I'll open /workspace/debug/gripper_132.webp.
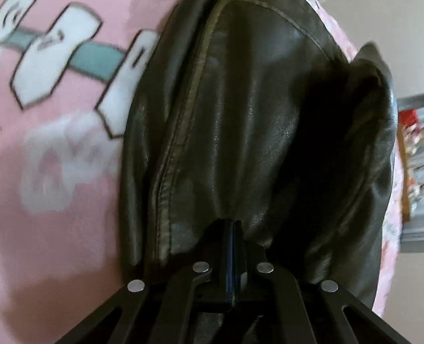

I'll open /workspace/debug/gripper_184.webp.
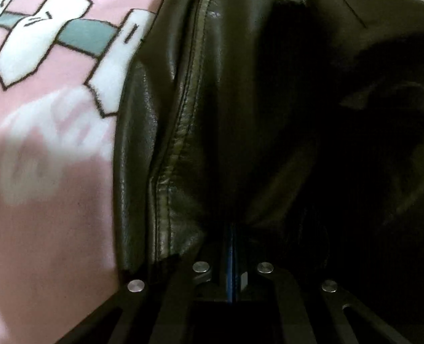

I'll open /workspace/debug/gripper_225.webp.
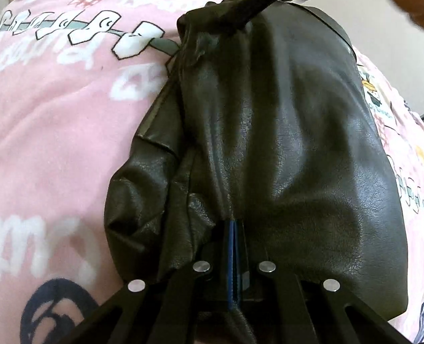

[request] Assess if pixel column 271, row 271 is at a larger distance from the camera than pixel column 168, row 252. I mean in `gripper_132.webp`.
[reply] no
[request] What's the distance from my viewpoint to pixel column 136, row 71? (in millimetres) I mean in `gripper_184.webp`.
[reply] around 88 mm
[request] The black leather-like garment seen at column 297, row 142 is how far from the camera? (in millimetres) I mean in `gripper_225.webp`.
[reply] around 118 mm
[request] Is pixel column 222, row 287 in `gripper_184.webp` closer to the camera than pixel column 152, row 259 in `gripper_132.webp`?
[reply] yes
